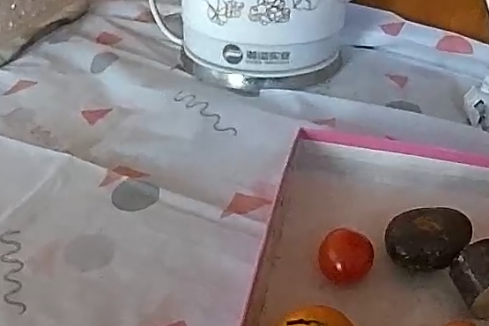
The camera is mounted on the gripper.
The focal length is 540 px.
Which is physically smaller: the silver tissue box seen at (x=3, y=0), or the tomato seen at (x=346, y=255)? Answer: The tomato.
From the camera's view, to reach the silver tissue box seen at (x=3, y=0), which way must the tomato seen at (x=346, y=255) travel horizontally? Answer: Left.
Toward the silver tissue box seen at (x=3, y=0) in the image: is the tomato seen at (x=346, y=255) moved up or down? Answer: Up.
Relative to where the tomato seen at (x=346, y=255) is, is the silver tissue box seen at (x=3, y=0) farther from the lens or closer to it? Answer: Farther.
